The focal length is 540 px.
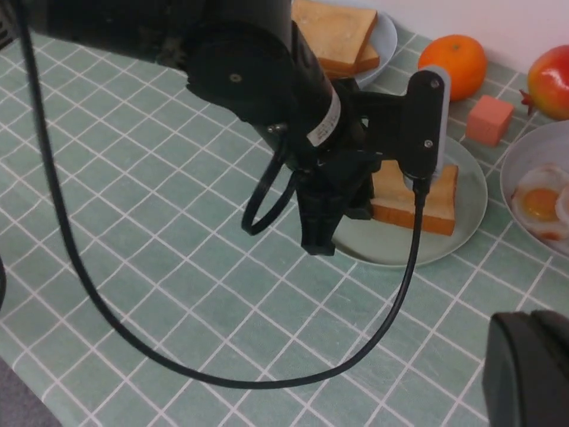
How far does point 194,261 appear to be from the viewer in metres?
0.548

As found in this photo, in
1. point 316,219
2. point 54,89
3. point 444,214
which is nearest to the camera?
point 316,219

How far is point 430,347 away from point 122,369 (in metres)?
0.275

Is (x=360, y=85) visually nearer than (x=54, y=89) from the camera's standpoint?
Yes

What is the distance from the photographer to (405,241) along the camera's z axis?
0.524 meters

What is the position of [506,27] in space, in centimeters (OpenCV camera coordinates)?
(25.5, -21.4, 61.3)

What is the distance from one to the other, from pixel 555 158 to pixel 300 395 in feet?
1.191

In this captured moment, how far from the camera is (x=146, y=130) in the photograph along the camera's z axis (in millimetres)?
669

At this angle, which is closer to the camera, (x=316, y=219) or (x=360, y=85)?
(x=316, y=219)

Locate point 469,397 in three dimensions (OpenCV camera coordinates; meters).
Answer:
(0.152, 0.151, 0.434)

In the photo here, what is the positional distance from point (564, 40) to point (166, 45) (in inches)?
19.03

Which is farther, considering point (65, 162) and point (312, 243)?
point (65, 162)

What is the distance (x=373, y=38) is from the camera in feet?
2.207

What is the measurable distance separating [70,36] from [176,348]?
1.001 feet

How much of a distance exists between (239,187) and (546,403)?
0.527 metres

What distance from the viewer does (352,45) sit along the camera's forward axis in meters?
0.630

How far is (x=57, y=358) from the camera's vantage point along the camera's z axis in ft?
1.658

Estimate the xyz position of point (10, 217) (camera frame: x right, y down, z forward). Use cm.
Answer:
(-30.2, 0.5, 61.4)

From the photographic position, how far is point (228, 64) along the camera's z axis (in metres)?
0.285

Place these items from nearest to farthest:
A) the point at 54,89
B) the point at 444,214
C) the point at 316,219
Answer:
the point at 316,219 → the point at 444,214 → the point at 54,89

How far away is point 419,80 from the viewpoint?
36.0 centimetres

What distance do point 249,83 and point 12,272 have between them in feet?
1.311

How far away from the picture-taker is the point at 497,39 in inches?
24.88
